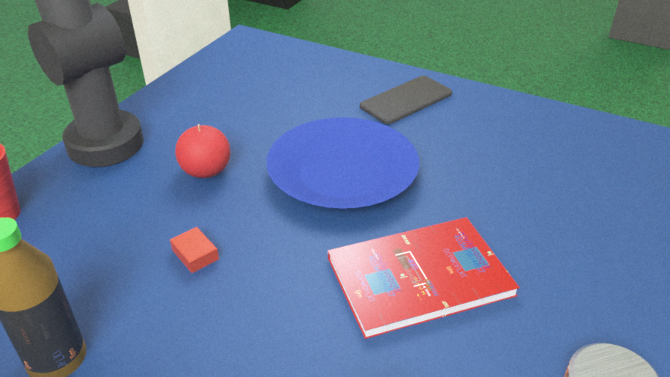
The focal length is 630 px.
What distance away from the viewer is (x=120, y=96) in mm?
2674

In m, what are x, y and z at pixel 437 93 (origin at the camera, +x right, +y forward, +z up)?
(0.169, 1.050, 0.156)

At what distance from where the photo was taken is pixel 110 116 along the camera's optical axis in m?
0.89

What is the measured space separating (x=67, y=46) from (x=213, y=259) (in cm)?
32.6

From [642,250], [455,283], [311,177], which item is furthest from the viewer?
[311,177]

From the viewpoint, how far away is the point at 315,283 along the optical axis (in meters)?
0.73

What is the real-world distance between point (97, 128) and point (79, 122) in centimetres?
2.5

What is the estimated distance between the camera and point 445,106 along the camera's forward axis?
1035 millimetres

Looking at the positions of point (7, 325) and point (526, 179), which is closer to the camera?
point (7, 325)

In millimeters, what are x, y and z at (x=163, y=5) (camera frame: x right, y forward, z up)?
(-604, 2235, 644)

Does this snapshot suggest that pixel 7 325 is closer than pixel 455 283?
Yes

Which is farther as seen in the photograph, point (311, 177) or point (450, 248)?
point (311, 177)

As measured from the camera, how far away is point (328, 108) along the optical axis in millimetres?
1032

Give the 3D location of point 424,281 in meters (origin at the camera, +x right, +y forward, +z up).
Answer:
(0.101, 0.716, -0.105)

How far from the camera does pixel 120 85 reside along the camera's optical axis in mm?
2748

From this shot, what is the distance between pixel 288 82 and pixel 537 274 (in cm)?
55.3

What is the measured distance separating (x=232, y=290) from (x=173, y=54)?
181.3 cm

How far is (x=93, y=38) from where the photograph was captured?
0.82 meters

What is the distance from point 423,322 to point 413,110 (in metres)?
0.42

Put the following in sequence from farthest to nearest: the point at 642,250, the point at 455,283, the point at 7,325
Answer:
the point at 642,250
the point at 455,283
the point at 7,325

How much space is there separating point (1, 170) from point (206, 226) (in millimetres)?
254

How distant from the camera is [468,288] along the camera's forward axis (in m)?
0.71

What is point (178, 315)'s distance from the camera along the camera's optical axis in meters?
0.70
